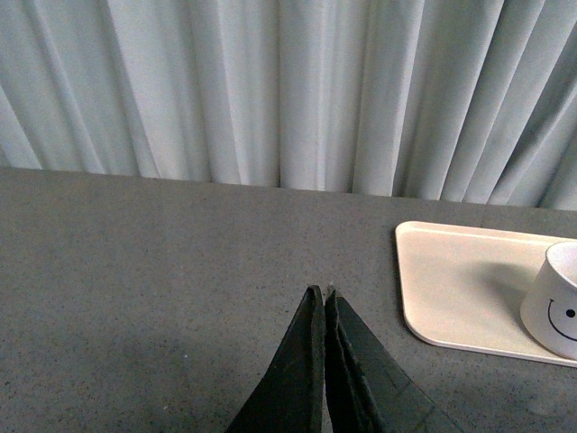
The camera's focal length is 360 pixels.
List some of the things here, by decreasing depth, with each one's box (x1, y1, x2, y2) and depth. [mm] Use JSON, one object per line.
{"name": "gray curtain", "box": [0, 0, 577, 209], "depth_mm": 519}
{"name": "beige tray", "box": [396, 222, 577, 367], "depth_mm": 434}
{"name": "white cup", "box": [520, 242, 577, 359], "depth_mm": 349}

